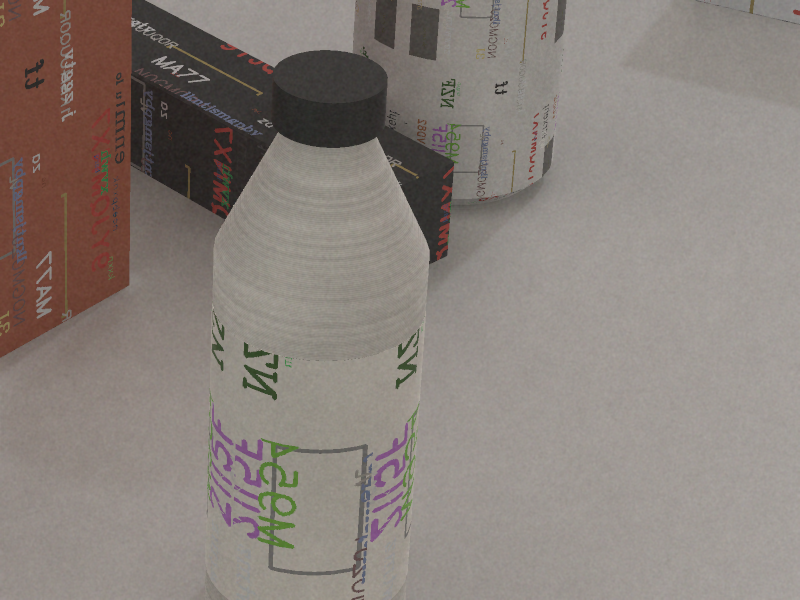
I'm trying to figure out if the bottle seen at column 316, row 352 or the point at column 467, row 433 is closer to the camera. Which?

The bottle seen at column 316, row 352

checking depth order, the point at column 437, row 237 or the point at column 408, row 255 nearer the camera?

The point at column 408, row 255

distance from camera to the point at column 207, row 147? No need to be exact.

103cm

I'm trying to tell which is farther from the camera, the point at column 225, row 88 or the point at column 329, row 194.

The point at column 225, row 88

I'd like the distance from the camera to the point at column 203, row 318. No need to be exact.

98cm

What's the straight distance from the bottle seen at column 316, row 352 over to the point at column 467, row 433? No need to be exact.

17cm

